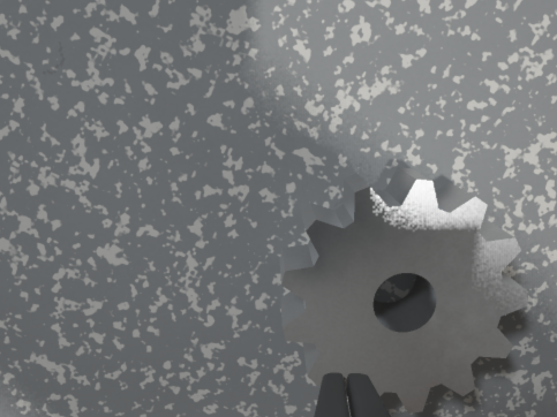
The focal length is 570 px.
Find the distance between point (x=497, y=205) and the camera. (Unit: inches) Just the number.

5.4

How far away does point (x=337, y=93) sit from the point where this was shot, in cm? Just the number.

13.1

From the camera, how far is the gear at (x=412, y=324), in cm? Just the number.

12.8

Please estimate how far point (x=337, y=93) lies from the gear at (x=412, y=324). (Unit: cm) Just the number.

5.5

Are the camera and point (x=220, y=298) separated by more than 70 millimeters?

yes

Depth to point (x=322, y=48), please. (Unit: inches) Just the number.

5.1

